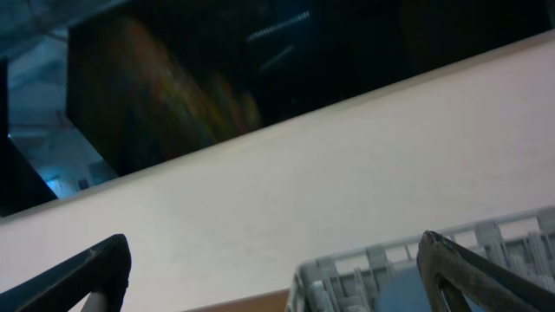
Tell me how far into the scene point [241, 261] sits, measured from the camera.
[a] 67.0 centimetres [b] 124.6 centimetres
a
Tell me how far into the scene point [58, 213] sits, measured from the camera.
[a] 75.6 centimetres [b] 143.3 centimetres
a
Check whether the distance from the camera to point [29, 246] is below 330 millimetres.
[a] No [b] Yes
a
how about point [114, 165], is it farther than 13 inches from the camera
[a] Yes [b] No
a
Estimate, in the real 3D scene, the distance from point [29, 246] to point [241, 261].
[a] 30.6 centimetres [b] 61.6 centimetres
b
